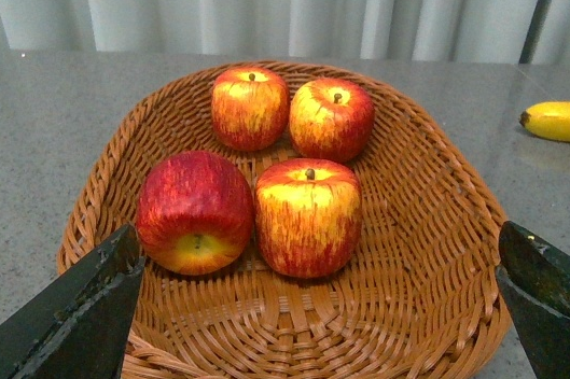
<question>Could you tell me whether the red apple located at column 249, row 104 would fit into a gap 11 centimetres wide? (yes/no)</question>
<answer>Yes</answer>
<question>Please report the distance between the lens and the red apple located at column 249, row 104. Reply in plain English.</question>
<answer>In camera coordinates, the red apple located at column 249, row 104 has a depth of 36 centimetres.</answer>
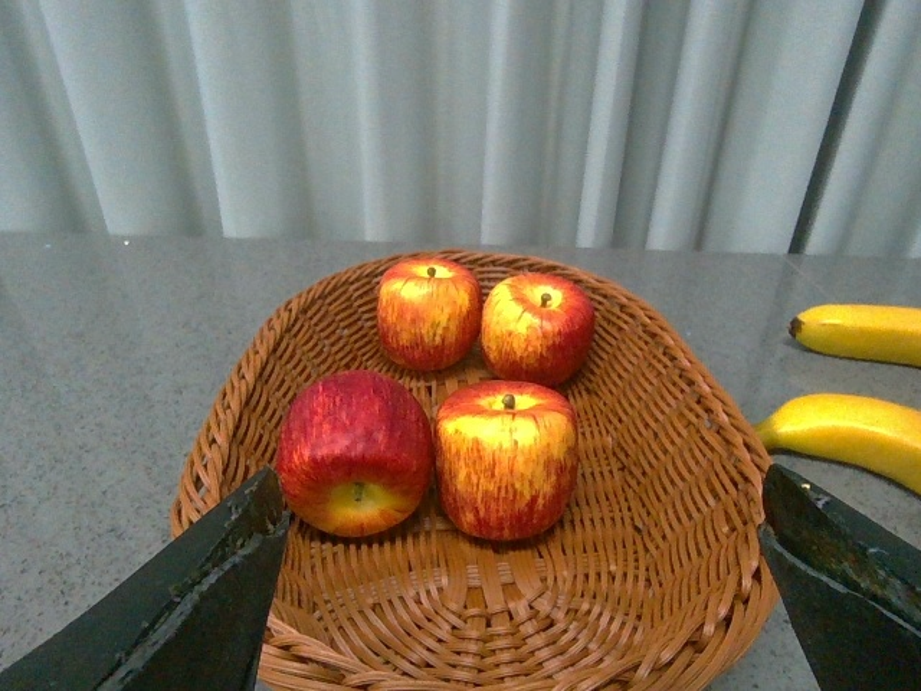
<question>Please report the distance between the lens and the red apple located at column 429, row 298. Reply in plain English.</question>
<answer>In camera coordinates, the red apple located at column 429, row 298 has a depth of 36 centimetres.</answer>
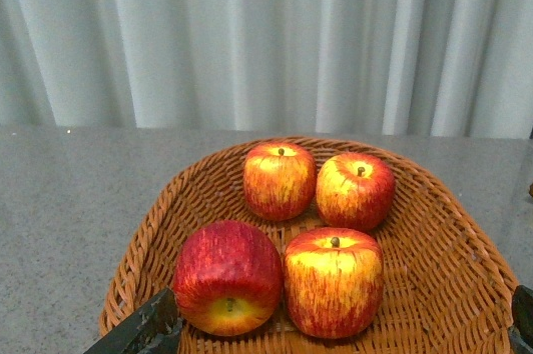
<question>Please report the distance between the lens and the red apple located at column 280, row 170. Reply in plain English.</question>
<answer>In camera coordinates, the red apple located at column 280, row 170 has a depth of 36 centimetres.</answer>
